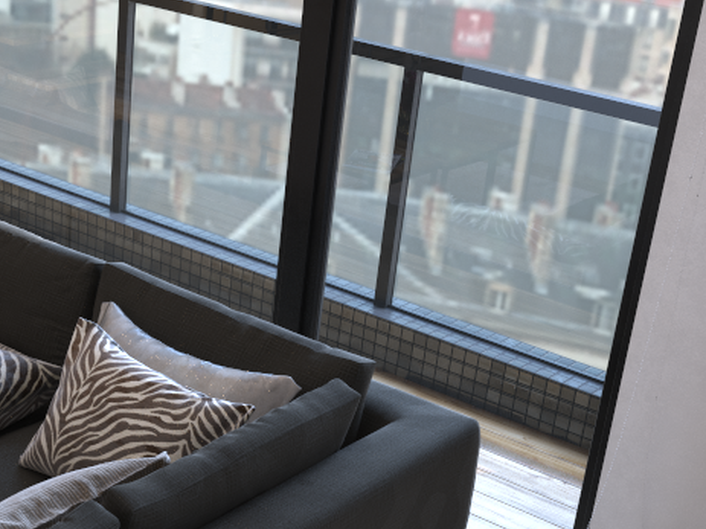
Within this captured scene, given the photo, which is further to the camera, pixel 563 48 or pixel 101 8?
pixel 101 8

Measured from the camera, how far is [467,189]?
326cm

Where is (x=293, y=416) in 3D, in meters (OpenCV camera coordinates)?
(-0.12, 0.30, 2.62)

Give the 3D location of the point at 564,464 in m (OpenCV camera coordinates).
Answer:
(0.51, 0.48, 3.26)

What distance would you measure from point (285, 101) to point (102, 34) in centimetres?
66

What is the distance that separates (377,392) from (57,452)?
0.72 m

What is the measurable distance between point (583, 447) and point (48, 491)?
4.57ft

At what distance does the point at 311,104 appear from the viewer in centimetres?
342

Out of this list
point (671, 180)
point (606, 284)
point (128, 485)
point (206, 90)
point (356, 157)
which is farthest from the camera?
point (206, 90)

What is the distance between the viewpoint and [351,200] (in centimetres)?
346

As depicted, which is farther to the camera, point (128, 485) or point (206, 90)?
point (206, 90)

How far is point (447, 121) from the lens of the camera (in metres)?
3.25

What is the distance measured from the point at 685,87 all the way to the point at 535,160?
43cm

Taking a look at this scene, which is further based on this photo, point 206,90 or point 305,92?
point 206,90

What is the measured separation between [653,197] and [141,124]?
153 centimetres

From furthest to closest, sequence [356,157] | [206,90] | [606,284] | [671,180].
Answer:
[206,90], [356,157], [606,284], [671,180]

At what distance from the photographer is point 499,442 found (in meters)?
3.36

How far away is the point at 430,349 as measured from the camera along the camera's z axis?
3.42 meters

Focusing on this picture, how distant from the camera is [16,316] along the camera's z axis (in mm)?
3365

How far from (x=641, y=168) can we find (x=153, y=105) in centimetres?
144

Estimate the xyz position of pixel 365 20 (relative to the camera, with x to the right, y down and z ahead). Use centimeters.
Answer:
(3, -59, 332)

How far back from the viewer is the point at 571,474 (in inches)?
128

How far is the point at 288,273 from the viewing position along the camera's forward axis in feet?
11.8
